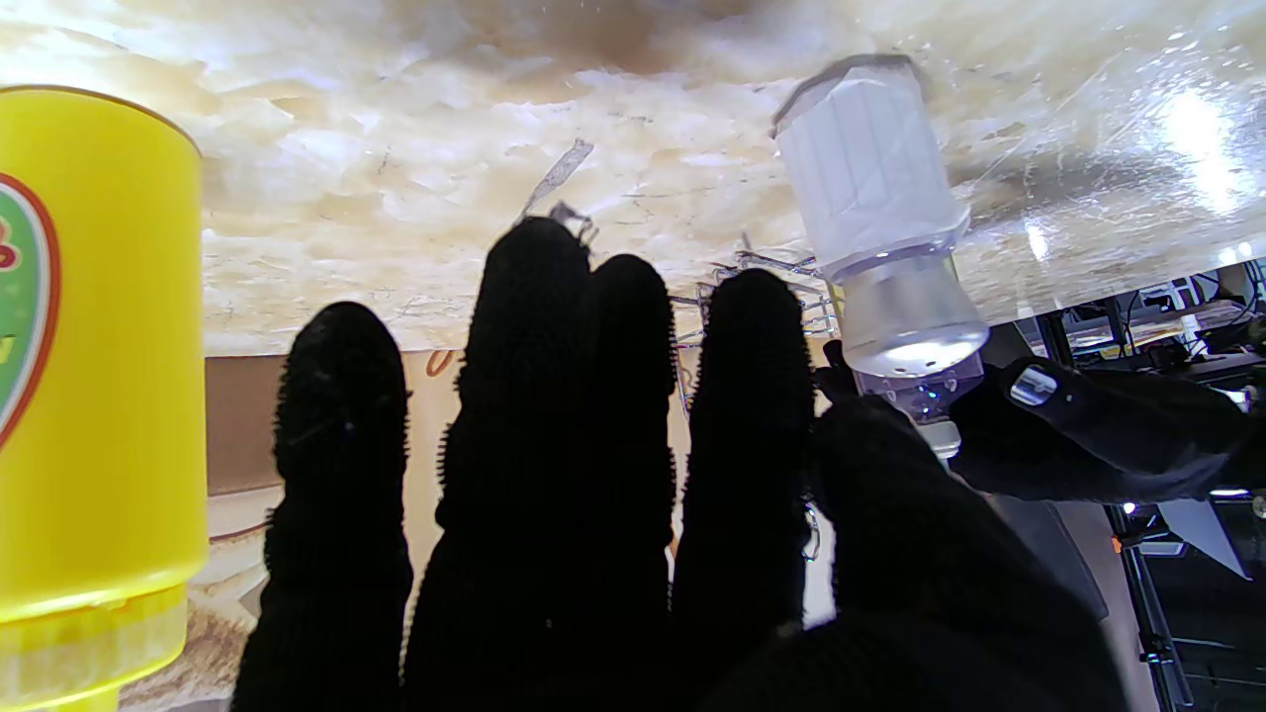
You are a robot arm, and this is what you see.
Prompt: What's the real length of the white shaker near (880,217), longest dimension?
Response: 3.8 in

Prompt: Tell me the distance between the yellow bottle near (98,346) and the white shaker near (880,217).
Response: 7.7 in

